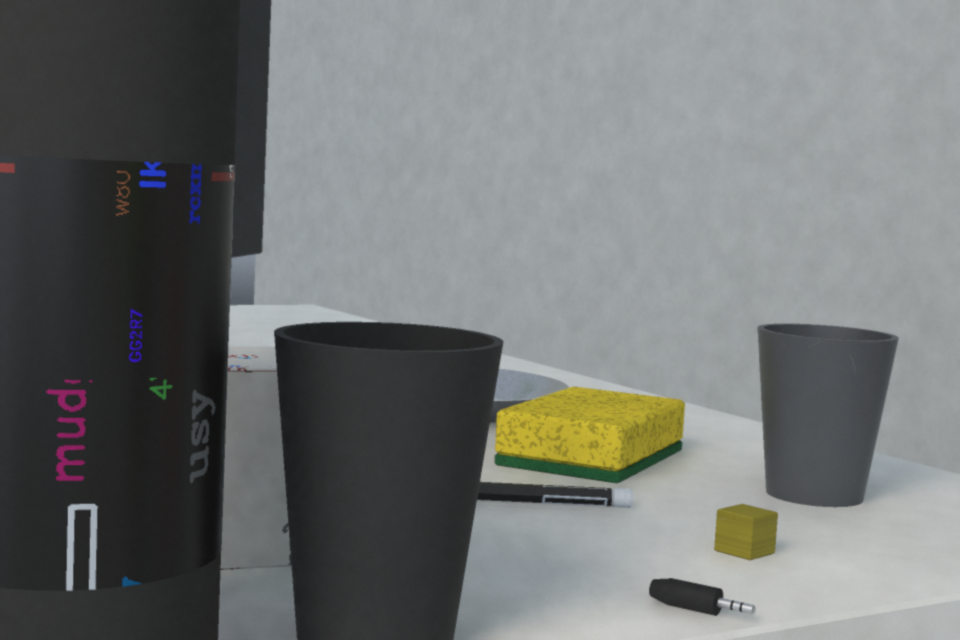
the cup near (822,409)–the plug near (695,597) distance - 20.3 centimeters
viewer distance to the plug near (695,597) - 52.7 centimeters
the cup near (822,409) z distance from camera - 70.1 centimeters
